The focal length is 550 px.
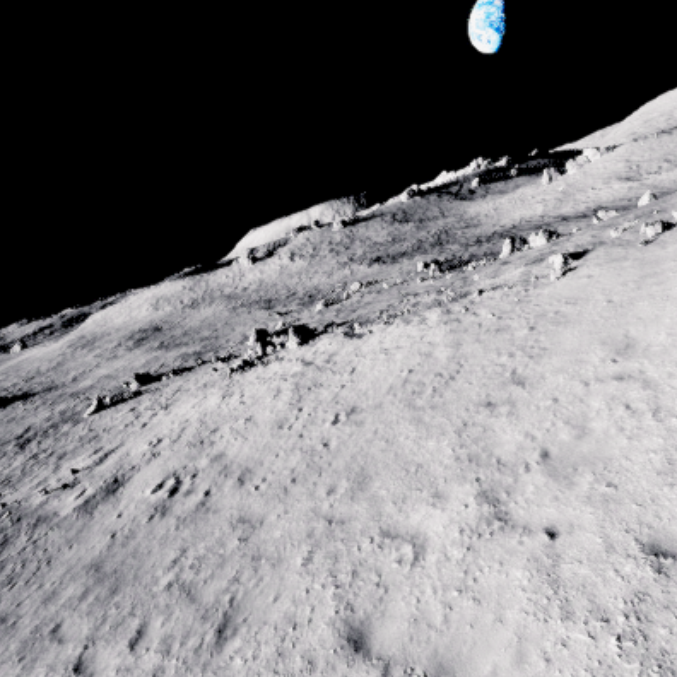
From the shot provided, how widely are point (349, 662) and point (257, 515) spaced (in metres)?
5.42

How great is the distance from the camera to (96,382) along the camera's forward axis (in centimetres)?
5749

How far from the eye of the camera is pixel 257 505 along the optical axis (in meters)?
12.3

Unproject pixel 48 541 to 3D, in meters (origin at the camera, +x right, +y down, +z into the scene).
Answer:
(-8.58, 6.04, 15.44)

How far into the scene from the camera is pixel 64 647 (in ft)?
31.9

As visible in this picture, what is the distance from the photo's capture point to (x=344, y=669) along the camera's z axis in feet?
22.0

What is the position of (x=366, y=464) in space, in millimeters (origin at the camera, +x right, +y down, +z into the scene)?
(621, 2859, 12038)

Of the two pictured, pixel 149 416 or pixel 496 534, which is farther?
pixel 149 416

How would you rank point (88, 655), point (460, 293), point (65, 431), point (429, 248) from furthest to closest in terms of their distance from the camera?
point (429, 248) → point (65, 431) → point (460, 293) → point (88, 655)

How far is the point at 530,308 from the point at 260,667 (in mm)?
12676

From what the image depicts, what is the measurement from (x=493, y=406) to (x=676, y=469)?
176 inches

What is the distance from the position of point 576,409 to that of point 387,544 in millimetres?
4310

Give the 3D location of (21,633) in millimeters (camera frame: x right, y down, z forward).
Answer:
(-6661, 6220, 10772)

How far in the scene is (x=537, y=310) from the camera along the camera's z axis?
1602cm

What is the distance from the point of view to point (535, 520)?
782 cm

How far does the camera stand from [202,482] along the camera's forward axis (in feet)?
49.8

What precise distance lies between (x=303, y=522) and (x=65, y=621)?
17.5 feet

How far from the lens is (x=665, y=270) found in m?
13.8

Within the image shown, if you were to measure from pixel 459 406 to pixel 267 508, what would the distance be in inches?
195

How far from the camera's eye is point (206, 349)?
54.9m

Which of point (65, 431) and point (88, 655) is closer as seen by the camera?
point (88, 655)

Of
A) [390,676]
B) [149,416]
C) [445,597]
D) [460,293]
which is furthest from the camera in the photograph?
[149,416]

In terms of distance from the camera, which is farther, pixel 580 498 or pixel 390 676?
pixel 580 498
